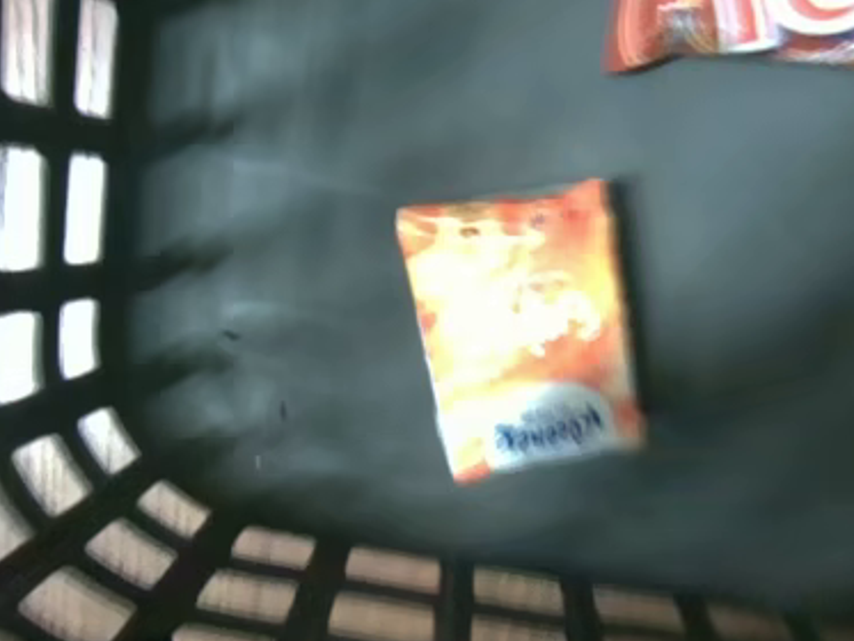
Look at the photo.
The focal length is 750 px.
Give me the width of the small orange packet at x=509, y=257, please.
55 mm.
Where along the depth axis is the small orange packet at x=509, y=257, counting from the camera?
194 mm.
